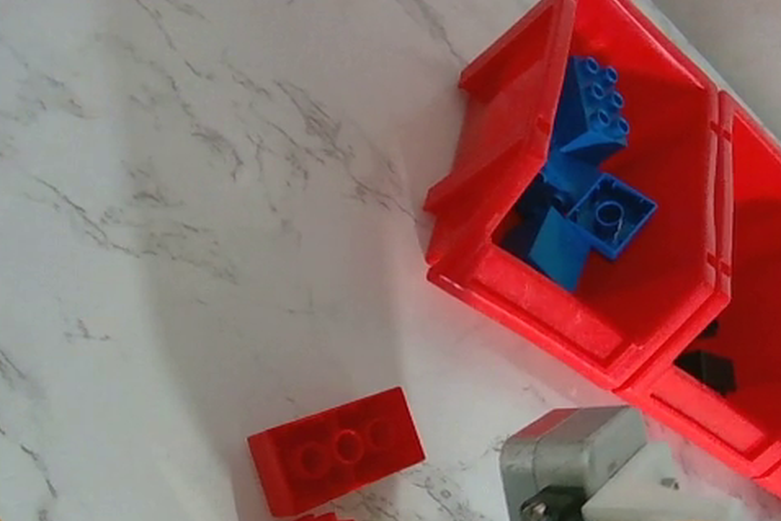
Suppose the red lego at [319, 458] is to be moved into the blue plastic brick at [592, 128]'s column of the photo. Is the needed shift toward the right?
Yes
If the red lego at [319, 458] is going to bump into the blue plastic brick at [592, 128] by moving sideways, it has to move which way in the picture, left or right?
Right
